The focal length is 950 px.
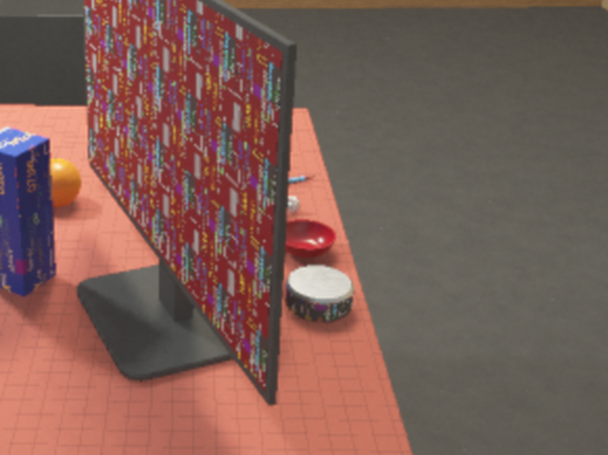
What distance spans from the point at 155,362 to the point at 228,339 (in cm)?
14.6

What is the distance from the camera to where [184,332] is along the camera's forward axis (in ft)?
3.770

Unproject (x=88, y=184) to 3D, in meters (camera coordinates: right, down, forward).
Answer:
(-0.343, -0.066, 1.498)

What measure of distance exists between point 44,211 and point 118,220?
0.705ft

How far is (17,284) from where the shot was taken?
1200 millimetres

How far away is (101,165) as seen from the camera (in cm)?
130.3

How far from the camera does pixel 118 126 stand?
1202mm

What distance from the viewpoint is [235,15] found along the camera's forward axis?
0.835 metres

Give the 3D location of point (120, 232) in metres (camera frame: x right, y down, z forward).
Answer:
(-0.265, 0.009, 1.369)

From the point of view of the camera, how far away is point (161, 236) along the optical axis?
1121 mm

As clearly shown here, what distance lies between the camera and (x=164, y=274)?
3.840 feet

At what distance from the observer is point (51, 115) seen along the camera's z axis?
174.0 centimetres
